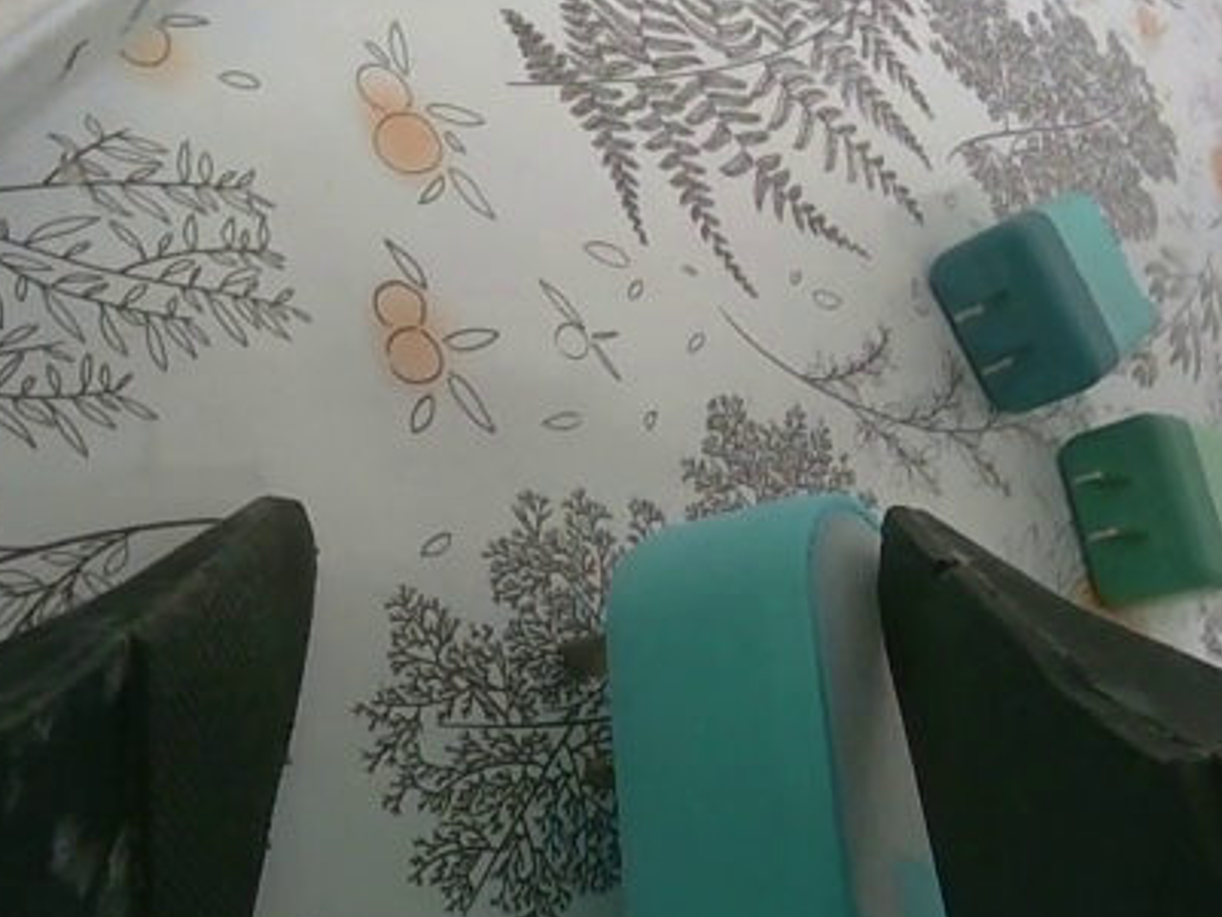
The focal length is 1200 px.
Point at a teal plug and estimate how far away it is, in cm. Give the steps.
Pixel: (1040, 300)
Edge pixels: (1003, 223), (1088, 388)
Apparent size = √((1088 − 1003)² + (388 − 223)²) = 186 px
Actual size ≈ 4.1 cm
Distance = focal length × actual size / apparent size = 1200 × 4.1 / 186 = 26.5 cm
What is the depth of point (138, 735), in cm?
9.5
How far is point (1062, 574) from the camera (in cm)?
27.0
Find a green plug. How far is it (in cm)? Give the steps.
Pixel: (1168, 507)
Edge pixels: (1143, 416), (1192, 592)
Apparent size = √((1192 − 1143)² + (592 − 416)²) = 183 px
Actual size ≈ 4.0 cm
Distance = focal length × actual size / apparent size = 1200 × 4.0 / 183 = 26.2 cm
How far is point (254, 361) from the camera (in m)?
0.16
